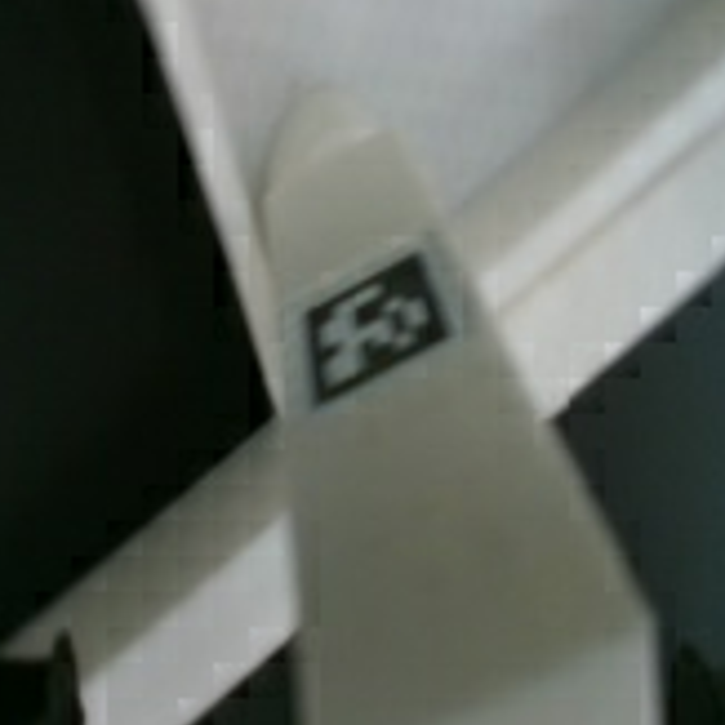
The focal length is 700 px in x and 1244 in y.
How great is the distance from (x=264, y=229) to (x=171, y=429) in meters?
0.042

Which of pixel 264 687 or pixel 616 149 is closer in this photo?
pixel 616 149

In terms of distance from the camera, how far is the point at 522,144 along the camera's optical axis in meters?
0.193

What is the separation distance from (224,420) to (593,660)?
13.4 cm

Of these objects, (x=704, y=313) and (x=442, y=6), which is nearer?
(x=442, y=6)

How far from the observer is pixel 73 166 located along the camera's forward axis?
166 millimetres

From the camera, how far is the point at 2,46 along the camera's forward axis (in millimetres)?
157

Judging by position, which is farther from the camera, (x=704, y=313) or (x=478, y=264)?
(x=704, y=313)

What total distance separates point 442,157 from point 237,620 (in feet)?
0.282

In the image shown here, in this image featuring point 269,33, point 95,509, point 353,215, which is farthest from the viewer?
point 95,509

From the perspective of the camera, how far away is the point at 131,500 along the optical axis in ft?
0.625

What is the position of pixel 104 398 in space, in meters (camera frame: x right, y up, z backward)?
(-0.068, -0.005, -0.182)

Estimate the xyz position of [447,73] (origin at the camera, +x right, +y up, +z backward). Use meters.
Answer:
(0.022, 0.042, -0.183)

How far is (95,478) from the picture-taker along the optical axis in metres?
0.186

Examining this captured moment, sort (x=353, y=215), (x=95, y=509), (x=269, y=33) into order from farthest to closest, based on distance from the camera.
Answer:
(x=95, y=509) → (x=269, y=33) → (x=353, y=215)

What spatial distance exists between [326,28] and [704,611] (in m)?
0.181

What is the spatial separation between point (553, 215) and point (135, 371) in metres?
0.108

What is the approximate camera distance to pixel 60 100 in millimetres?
162

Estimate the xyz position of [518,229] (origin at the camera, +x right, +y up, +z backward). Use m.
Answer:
(0.038, 0.019, -0.175)

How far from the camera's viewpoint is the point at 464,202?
0.192 metres

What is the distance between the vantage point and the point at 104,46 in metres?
0.162

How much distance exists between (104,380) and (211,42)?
57 mm

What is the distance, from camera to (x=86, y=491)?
7.35 inches
